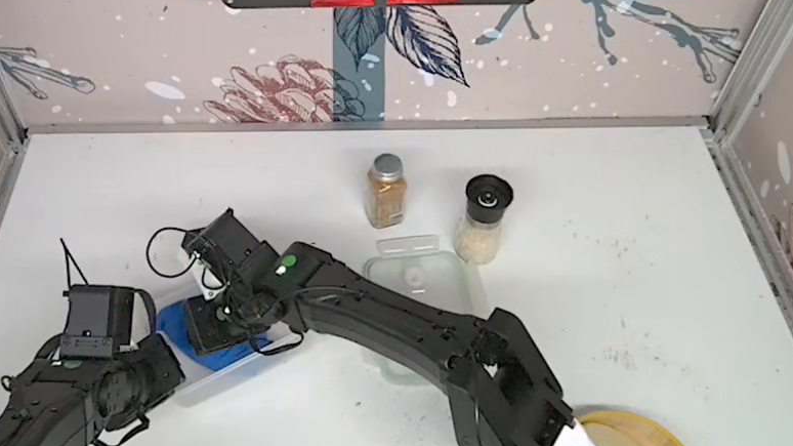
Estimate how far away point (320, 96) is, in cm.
125.3
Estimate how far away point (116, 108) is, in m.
1.248
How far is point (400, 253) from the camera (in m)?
1.063
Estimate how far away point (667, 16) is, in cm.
115.3
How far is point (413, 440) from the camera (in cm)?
89.8
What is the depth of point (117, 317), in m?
0.729
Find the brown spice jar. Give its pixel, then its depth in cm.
(386, 188), 104.0 cm
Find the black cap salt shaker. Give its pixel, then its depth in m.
(488, 197), 0.988 m
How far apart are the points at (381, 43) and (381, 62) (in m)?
0.033
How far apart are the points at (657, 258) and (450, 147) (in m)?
0.366
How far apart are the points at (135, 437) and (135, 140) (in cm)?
59.8
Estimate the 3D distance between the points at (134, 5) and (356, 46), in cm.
34.4
